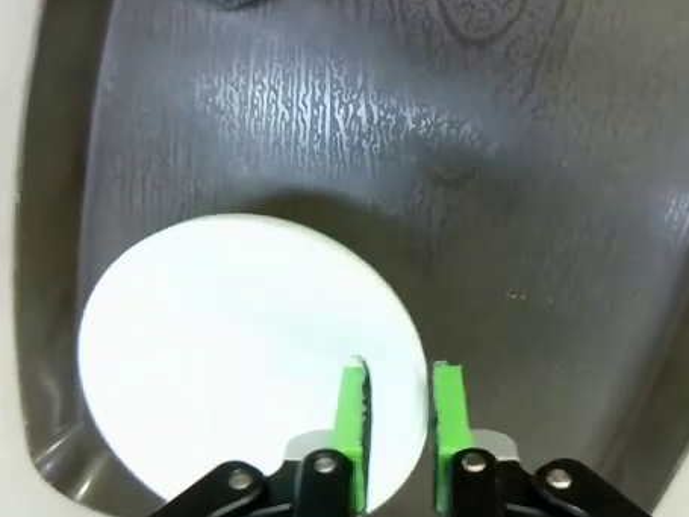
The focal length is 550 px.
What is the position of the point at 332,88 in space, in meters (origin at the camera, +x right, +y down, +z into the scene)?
(-0.005, -0.058, 0.182)

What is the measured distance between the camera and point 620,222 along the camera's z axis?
0.185 metres

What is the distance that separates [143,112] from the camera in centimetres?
19.1

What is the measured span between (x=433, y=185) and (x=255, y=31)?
0.083 meters

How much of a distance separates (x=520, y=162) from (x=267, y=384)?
0.369 ft

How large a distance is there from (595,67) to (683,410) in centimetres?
14.2

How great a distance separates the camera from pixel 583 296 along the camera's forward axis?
196mm

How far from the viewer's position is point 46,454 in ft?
0.741

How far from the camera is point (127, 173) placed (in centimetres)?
19.9

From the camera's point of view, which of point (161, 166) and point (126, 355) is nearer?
point (126, 355)

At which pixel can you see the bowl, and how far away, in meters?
(233, 344), 0.149 meters

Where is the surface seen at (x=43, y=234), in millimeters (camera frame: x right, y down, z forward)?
(-119, -9, 195)

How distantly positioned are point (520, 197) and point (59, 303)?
189mm

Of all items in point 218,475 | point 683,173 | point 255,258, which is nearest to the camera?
point 218,475

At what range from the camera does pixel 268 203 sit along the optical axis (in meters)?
0.197

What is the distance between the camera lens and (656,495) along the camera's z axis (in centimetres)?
19.7

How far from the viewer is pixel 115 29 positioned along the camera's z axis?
0.183m

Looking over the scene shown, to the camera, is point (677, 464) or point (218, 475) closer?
point (218, 475)
